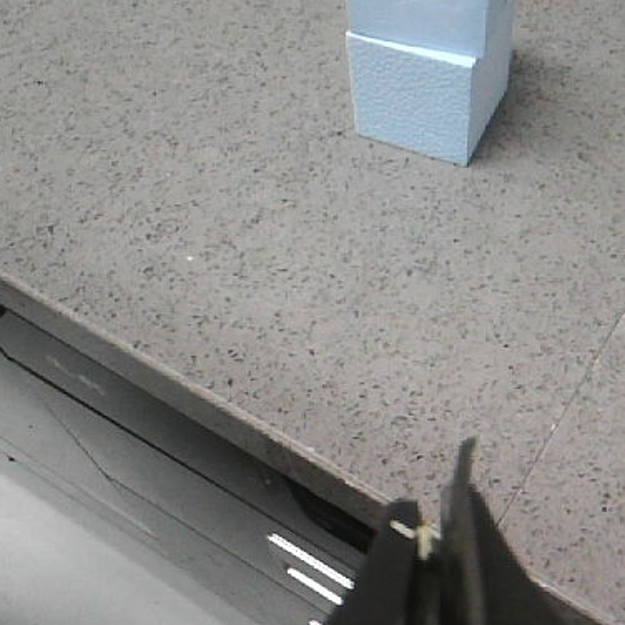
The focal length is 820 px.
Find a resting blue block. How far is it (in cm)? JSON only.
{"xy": [429, 39], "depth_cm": 35.0}
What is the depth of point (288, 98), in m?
0.42
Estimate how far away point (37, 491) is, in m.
1.24
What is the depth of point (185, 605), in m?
1.14
